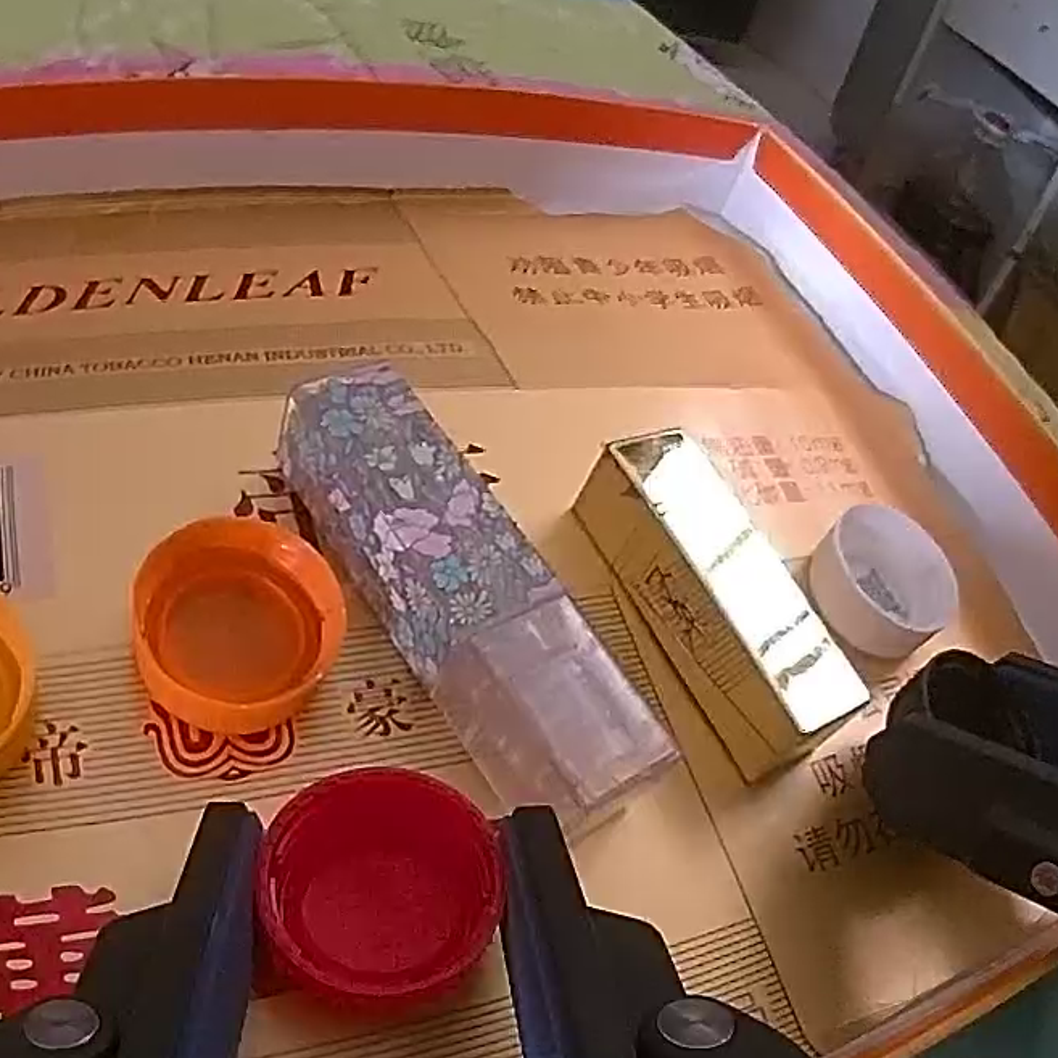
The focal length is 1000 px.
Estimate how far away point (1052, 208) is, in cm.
104.1
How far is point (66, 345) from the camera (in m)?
0.18
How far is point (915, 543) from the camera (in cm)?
18.1
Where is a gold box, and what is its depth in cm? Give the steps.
Location: (669, 524)
Opposite edges: (656, 633), (778, 554)
Size in the image = √((778 − 656)² + (633 − 554)²) = 145 px
True size ≈ 2.4 cm
Distance = focal length × true size ÷ size in the image = 1000 × 2.4 ÷ 145 = 16.6 cm
